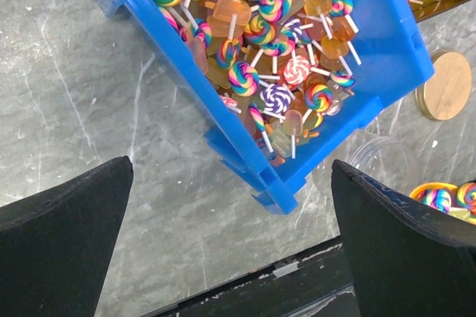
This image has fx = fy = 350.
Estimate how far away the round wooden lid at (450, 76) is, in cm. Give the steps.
Actual size: about 8.4 cm
Opposite edges: (431, 118), (461, 54)
Size in the image = sqrt((461 - 431)^2 + (118 - 54)^2) = 71 px
Depth = focal length * actual size / size in the image = 350 * 8.4 / 71 = 41.4 cm
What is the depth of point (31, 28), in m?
0.24
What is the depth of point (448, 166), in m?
0.46
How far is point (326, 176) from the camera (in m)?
0.37
